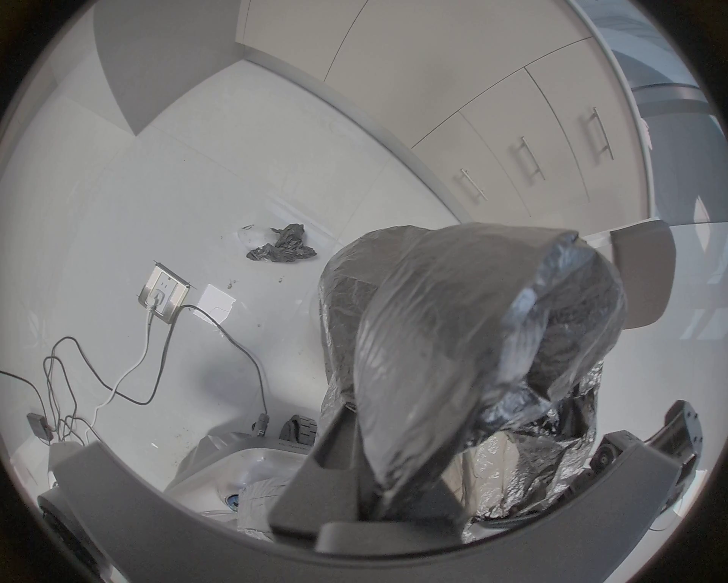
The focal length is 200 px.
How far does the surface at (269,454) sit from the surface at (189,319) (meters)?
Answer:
Approximately 0.37 m.
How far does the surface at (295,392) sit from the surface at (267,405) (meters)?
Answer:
Approximately 0.09 m.
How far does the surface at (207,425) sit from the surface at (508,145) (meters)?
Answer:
Approximately 1.16 m.
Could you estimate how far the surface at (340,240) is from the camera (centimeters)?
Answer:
It's about 58 cm away.
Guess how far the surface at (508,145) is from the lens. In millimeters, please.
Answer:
Roughly 398 mm from the viewpoint.
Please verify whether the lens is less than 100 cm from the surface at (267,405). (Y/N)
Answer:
Y
